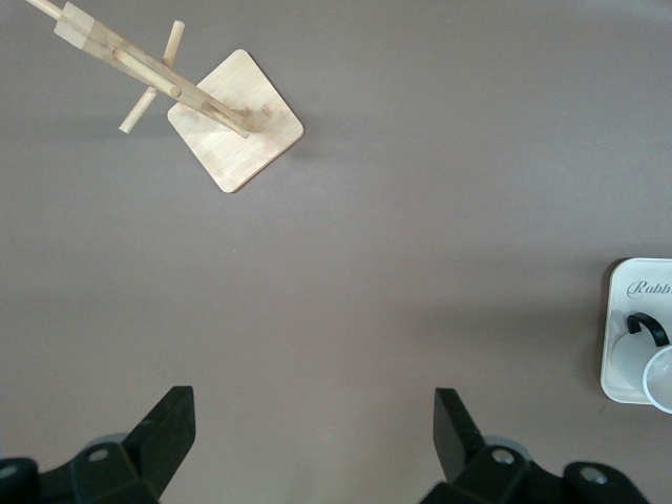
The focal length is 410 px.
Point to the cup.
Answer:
[659,374]

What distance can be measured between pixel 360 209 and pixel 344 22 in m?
0.278

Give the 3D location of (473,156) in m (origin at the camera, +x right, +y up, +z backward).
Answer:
(0.199, 0.148, -0.604)

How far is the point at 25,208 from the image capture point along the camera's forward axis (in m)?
0.688

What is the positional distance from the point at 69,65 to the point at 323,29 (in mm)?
417

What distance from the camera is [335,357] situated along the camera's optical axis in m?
0.659

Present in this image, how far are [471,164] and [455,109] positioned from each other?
84mm

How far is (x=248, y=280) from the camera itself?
0.661 metres

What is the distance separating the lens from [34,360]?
71.7 centimetres

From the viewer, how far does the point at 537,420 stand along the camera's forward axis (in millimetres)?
635

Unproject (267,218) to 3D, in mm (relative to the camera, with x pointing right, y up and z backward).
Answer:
(-114, 60, -647)

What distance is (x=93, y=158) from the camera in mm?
666

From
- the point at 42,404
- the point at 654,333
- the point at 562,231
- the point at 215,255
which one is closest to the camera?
the point at 654,333

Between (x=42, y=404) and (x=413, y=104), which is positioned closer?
(x=413, y=104)

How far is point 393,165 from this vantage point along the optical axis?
617 millimetres

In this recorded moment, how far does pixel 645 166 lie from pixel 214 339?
0.708 meters

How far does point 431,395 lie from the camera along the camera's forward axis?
0.649 metres

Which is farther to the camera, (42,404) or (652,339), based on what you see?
(42,404)
